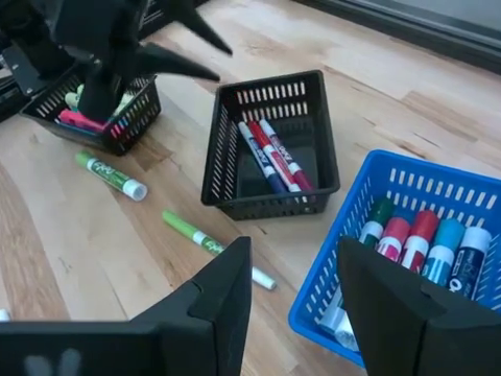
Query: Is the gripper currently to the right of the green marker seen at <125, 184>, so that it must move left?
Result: Yes.
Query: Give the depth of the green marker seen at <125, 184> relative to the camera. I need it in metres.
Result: ~0.361m.
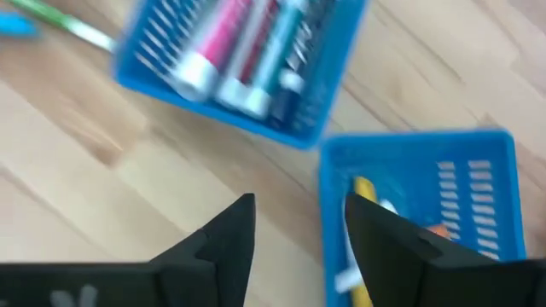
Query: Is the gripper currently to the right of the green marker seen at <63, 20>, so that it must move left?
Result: Yes.
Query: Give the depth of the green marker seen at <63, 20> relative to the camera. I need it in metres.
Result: ~0.186m.
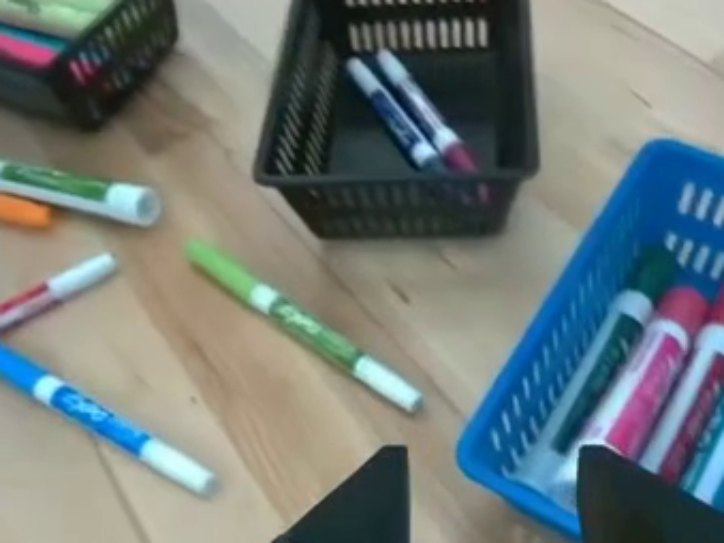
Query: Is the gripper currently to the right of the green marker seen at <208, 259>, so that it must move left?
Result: Yes.
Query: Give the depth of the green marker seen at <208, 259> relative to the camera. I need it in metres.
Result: ~0.311m.
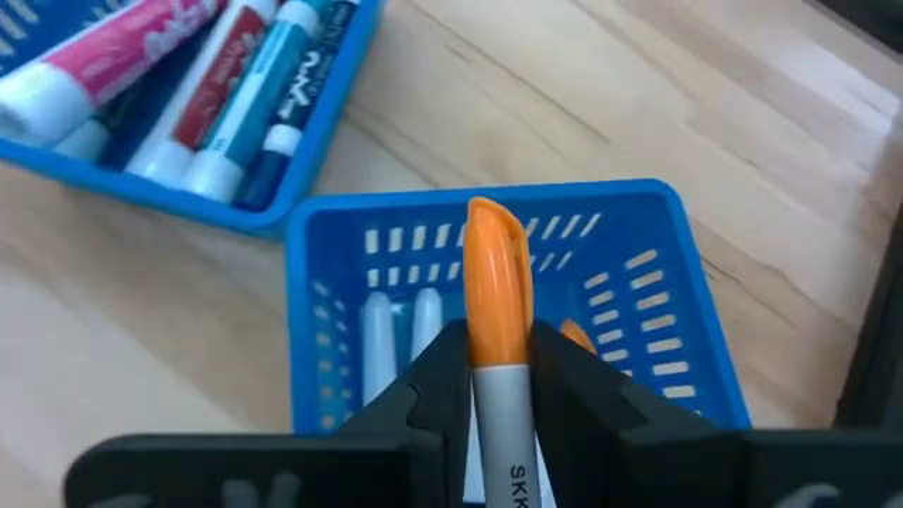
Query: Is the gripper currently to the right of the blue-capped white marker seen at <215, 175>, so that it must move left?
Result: Yes.
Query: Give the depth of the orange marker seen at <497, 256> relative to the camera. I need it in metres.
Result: ~0.103m.
